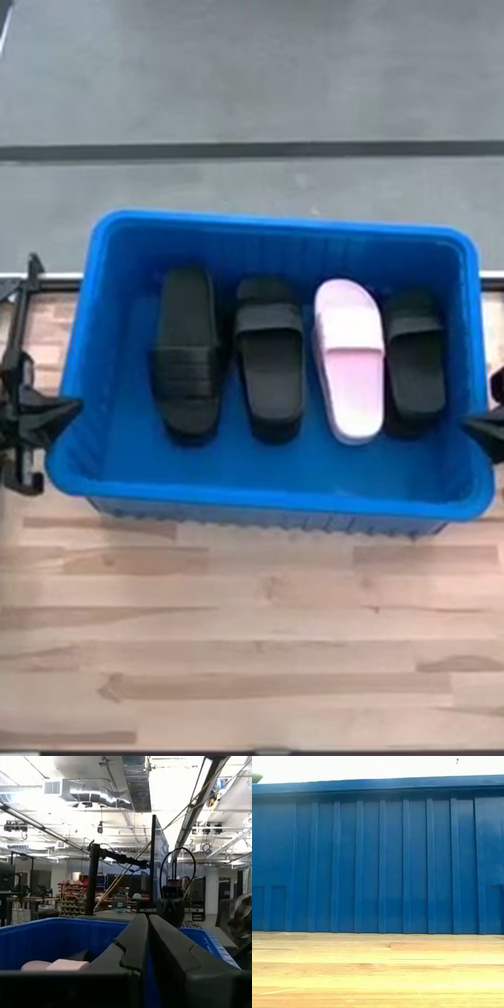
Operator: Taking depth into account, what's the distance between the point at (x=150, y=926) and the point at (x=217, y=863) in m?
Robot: 5.51 m
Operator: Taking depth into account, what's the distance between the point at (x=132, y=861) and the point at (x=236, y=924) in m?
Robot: 1.33 m
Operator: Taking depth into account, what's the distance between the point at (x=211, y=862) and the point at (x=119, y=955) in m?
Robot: 5.53 m
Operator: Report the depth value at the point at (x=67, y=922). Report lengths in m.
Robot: 0.66 m
